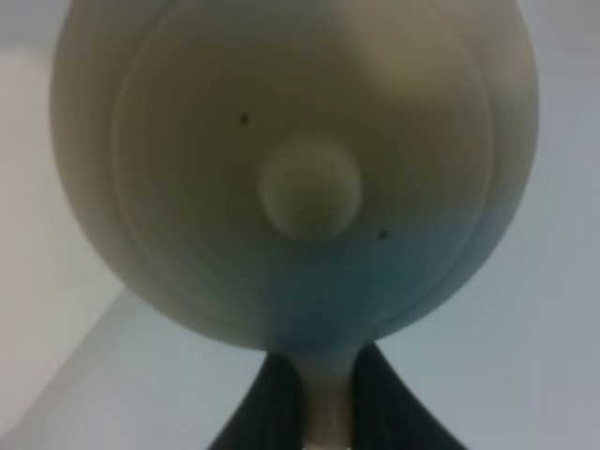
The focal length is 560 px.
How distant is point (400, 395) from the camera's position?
94 mm

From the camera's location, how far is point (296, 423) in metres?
0.098

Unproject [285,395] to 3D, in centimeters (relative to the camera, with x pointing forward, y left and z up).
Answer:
(9.4, 0.2, -2.8)

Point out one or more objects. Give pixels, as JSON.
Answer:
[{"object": "brown teapot", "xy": [300, 178]}]

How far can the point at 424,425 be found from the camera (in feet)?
0.277

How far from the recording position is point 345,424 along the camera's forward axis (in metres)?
0.110

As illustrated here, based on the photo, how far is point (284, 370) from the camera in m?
0.103

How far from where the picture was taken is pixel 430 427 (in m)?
0.084

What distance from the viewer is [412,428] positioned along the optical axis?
0.083 m

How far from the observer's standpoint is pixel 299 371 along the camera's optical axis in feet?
0.348
